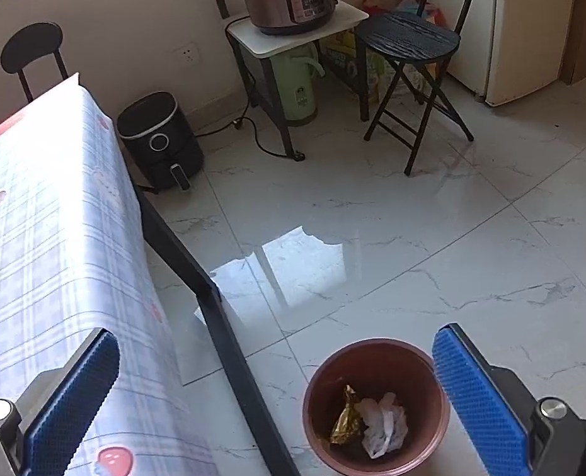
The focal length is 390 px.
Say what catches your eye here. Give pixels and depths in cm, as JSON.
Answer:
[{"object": "gold wrapper", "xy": [343, 414], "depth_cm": 74.2}, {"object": "folding chair", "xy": [414, 45], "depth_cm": 89.4}, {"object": "brown bin", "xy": [377, 407], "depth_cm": 72.5}, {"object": "air fryer", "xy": [159, 139], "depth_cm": 118.6}]

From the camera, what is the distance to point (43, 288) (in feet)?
0.933

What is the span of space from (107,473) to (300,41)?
42.75 inches

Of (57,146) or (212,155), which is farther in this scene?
(212,155)

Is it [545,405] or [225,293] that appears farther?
[225,293]

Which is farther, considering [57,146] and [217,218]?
[217,218]

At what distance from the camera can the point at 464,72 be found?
4.318ft

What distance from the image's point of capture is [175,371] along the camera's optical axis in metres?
0.355

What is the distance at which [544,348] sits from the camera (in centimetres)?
81.6

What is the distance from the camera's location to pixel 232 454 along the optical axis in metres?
0.827

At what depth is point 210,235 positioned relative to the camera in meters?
1.213

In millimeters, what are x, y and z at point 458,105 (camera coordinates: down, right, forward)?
(-500, 642, 1335)

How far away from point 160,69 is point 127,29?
8.31 inches

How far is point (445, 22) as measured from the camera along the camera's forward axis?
1.243m

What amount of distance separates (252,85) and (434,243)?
0.909m

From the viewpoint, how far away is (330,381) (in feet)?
2.281

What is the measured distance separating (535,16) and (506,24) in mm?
167

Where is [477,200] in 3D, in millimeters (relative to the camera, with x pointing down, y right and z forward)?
(-109, 569, 1097)
